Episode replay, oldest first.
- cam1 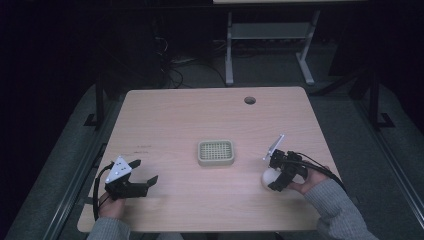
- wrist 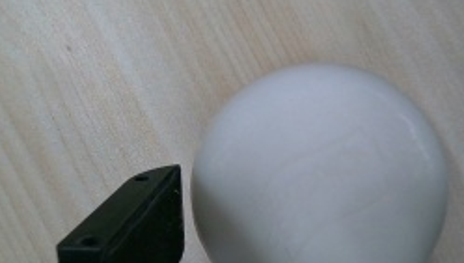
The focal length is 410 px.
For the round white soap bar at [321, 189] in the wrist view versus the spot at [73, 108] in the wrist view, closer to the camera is the round white soap bar at [321, 189] in the wrist view.
